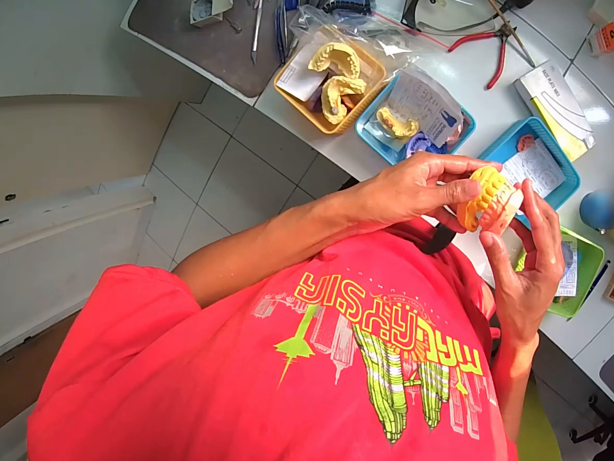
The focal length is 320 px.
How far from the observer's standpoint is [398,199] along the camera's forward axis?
0.878 feet

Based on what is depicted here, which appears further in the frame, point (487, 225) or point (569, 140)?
point (569, 140)

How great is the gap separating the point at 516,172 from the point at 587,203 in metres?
0.149

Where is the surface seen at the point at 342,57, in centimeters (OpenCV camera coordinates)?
(4.4, -23.7, 39.4)

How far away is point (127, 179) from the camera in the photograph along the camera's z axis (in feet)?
6.013

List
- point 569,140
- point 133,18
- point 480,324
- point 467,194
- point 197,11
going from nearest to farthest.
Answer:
point 467,194 → point 480,324 → point 569,140 → point 197,11 → point 133,18

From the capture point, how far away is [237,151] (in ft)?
4.804

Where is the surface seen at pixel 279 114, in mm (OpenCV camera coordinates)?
(-50, -203, 539)

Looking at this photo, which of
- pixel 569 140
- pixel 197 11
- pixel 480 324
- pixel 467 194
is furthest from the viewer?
pixel 197 11

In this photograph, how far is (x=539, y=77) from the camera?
34.2 centimetres

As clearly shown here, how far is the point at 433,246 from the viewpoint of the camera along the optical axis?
356mm

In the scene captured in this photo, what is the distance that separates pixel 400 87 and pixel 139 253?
1915mm

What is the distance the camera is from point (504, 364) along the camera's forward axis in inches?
10.80

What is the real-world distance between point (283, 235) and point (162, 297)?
0.436ft

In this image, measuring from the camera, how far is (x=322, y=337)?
0.209 meters

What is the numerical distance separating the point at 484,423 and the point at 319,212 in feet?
0.772

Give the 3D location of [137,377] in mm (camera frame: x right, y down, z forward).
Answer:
(-109, 92, 168)

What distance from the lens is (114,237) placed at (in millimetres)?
1593

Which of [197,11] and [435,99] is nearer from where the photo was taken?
[435,99]

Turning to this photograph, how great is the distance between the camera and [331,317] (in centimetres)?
22.9

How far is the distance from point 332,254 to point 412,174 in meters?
0.111

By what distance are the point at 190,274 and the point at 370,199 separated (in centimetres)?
20.6
